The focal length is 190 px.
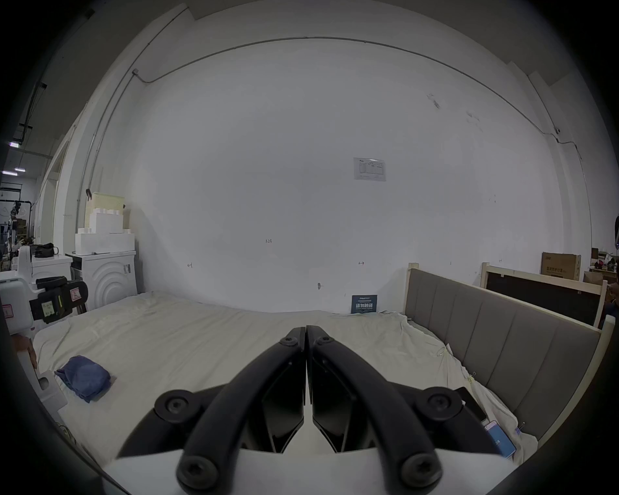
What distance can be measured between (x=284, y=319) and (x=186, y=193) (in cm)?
120.0

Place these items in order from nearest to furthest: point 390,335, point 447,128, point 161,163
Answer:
1. point 390,335
2. point 447,128
3. point 161,163

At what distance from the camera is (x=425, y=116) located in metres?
1.106

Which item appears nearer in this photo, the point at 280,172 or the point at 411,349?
the point at 411,349

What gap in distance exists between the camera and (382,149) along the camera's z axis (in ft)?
3.753

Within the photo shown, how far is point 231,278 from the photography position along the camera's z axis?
3.986 ft

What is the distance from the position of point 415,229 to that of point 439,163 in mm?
601

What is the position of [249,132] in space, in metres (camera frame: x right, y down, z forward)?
(-0.457, -0.870, 1.181)

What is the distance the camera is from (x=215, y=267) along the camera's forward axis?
3.998 ft

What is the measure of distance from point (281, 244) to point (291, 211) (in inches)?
8.95

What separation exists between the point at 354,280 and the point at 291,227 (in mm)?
535

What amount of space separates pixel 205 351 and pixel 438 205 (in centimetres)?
166.1

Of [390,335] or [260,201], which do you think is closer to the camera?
[390,335]

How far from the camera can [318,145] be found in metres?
1.164

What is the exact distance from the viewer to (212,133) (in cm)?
119.2

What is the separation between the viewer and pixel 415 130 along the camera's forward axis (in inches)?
44.09

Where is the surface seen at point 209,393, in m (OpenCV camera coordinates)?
(-0.039, 0.057, 0.050)

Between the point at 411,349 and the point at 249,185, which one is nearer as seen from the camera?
the point at 411,349

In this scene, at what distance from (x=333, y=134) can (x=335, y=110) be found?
232mm

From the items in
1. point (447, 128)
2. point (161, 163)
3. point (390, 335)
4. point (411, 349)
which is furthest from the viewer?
point (161, 163)

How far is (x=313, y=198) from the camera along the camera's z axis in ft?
3.869

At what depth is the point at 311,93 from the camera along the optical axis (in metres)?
1.150

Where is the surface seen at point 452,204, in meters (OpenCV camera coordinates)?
(1.106, -0.330, 1.130)
